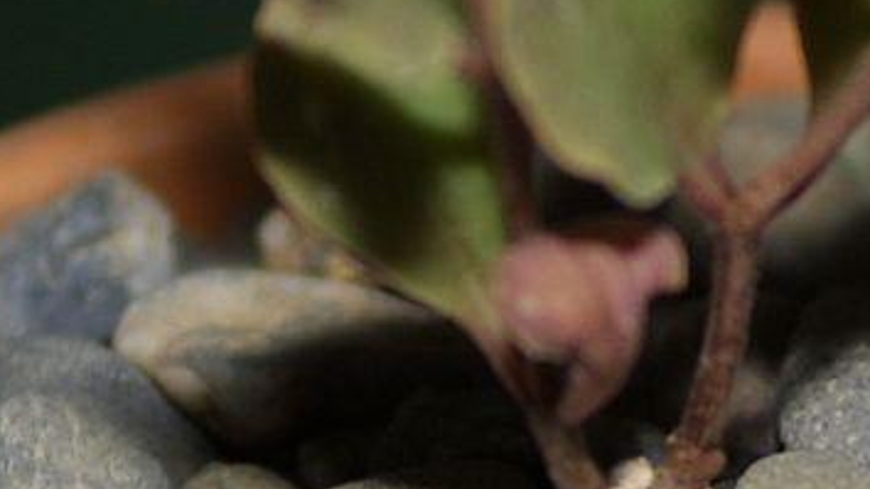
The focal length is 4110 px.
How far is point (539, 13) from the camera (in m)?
0.178
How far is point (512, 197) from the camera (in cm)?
19.0
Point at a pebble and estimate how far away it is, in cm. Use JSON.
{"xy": [283, 352], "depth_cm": 21.8}
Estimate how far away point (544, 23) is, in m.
0.178
